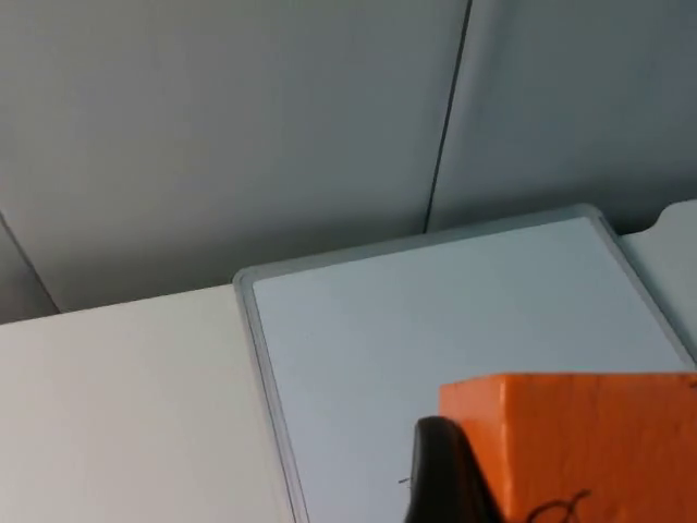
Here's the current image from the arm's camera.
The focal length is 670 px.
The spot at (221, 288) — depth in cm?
That's 66.4 cm.
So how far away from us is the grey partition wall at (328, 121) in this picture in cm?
Somewhere near 58.5 cm.
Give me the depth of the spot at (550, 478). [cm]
Its depth is about 9.1 cm.
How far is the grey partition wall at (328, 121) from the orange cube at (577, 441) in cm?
51.9 cm
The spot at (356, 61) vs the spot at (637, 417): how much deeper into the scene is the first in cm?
44.3 cm.
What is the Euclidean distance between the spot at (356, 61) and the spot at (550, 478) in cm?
Somewhere around 48.8 cm.
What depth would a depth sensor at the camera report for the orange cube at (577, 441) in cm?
Its depth is about 9.3 cm.
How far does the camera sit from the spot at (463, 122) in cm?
The camera is 61.8 cm from the spot at (463, 122).
